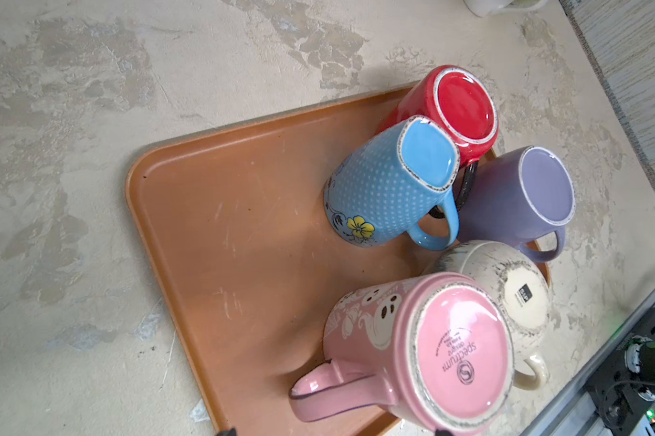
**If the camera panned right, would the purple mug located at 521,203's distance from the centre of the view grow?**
No

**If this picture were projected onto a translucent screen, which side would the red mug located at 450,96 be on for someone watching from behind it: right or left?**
Left

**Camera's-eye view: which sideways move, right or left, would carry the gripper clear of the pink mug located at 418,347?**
Left

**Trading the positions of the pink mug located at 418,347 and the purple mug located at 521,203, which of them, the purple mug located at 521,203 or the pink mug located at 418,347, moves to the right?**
The pink mug

